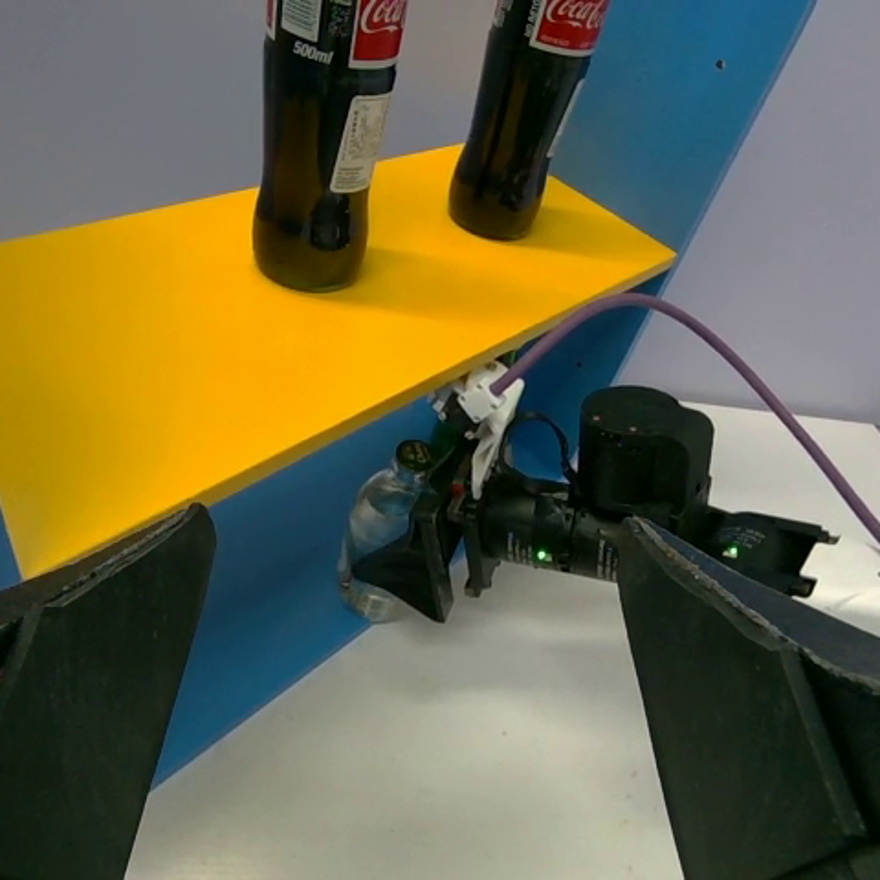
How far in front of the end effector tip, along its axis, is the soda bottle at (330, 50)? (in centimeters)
about 25.4 centimeters
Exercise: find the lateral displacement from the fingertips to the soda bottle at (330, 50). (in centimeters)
left: 4.6 centimeters
